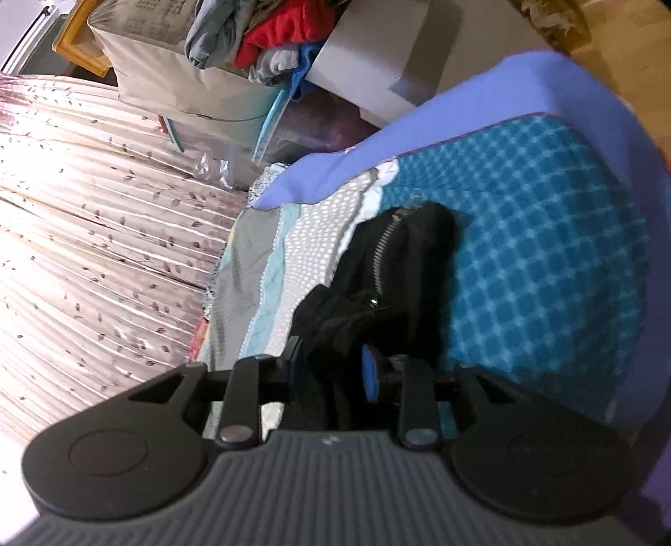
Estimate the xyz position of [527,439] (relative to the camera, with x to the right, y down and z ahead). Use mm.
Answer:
(41, 34, 49)

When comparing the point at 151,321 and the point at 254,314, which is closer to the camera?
the point at 254,314

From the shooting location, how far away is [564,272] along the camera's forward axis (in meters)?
0.115

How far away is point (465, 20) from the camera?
11.78 inches

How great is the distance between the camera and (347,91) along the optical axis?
15.72 inches

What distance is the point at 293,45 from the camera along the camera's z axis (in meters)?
0.334

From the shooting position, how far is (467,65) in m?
0.316

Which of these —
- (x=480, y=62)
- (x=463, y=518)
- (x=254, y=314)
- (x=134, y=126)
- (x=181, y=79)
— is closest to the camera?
(x=463, y=518)

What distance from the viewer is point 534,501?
3.4cm

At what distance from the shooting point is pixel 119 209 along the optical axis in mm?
1188

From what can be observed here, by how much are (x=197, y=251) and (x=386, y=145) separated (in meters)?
1.198

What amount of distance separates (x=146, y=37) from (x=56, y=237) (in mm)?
1215

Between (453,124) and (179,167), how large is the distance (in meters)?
1.325

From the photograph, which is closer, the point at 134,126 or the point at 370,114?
the point at 370,114

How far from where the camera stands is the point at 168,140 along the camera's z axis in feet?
3.991

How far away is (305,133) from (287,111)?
0.068 meters

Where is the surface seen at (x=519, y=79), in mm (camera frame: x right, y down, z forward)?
(134, -137, 162)
